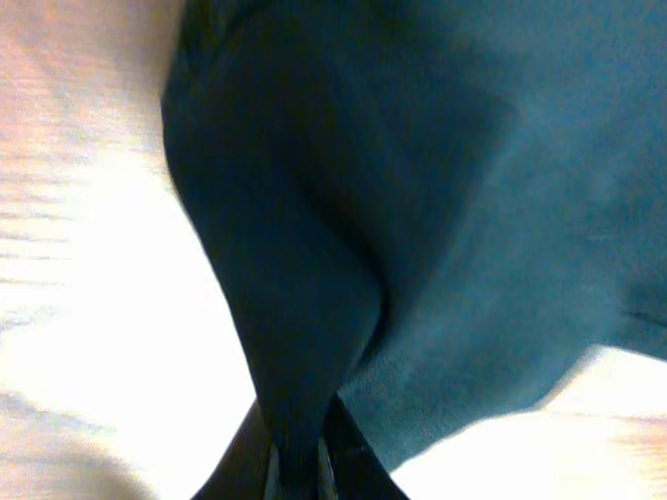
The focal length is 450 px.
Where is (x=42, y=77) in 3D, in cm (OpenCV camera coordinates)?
(-9.9, -5.9, 14.5)

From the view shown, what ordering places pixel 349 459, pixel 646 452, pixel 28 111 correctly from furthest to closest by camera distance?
pixel 646 452 → pixel 28 111 → pixel 349 459

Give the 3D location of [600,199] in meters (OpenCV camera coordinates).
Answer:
(0.116, -0.022, 0.206)

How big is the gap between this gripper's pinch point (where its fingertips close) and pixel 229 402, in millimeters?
114

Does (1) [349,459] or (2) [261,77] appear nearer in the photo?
(1) [349,459]

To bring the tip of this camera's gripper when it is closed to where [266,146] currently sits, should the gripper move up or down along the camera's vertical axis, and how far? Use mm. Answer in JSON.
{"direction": "up", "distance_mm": 72}

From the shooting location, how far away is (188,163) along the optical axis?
16.2cm

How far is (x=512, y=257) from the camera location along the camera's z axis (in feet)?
0.672

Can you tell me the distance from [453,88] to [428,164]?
2.9 cm

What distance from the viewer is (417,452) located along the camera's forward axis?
0.228 metres

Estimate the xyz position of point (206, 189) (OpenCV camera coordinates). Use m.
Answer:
(-0.047, -0.022, 0.165)

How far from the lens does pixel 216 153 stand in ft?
0.532

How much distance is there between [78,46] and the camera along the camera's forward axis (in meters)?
0.145

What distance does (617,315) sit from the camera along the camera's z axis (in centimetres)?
22.9

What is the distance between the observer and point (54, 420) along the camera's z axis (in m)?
0.181

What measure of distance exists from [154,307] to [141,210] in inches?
1.58

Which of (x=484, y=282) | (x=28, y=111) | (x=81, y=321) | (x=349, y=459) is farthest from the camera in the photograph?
(x=484, y=282)

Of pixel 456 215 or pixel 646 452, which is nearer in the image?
pixel 456 215

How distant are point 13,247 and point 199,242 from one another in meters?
0.069

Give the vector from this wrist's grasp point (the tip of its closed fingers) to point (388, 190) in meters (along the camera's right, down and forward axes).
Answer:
(0.029, -0.057, 0.083)

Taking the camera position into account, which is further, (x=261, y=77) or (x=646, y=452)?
(x=646, y=452)

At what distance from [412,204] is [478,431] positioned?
0.127 m

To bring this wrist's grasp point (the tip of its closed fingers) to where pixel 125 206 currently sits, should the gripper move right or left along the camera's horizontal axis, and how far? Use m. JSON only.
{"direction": "left", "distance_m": 0.069}

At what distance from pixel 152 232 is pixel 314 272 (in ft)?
0.211

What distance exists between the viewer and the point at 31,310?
166 mm

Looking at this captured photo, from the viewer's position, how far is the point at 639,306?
0.752 ft

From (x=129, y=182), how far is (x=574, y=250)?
0.192 m
